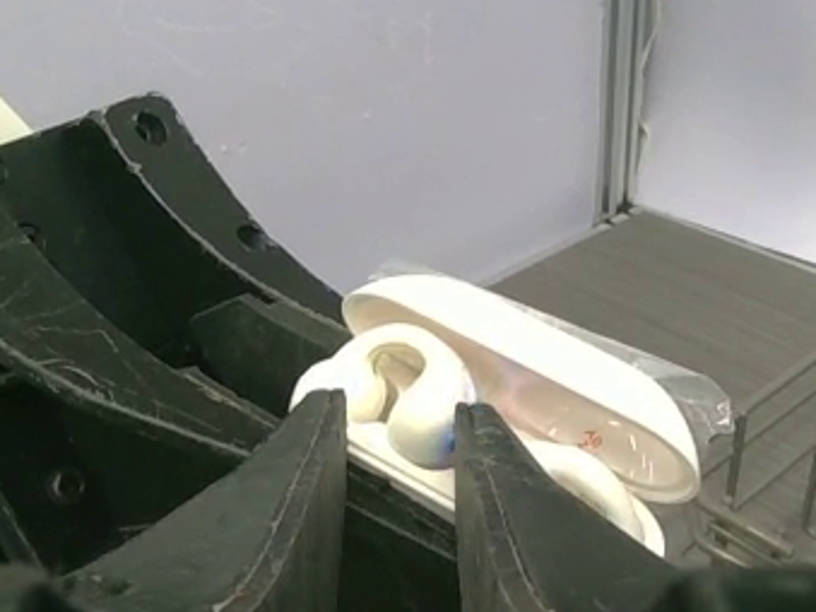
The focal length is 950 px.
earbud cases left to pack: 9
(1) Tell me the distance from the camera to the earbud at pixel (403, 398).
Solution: The earbud at pixel (403, 398) sits about 0.152 metres away.
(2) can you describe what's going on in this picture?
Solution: a white case holding two white, curved earbuds sits in front of a gripper's two dark fingers, next to a big black bracket-like part with holes in it. behind it there's a plain pale wall and a dark grey surface, with a thin metal rack off to the right.
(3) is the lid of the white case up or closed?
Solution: the lid is open.
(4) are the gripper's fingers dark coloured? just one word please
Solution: yes
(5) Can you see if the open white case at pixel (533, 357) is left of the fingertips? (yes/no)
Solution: No.
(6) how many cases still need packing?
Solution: 9 cases
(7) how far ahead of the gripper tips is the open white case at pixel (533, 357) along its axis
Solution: 0.010 metres ahead.
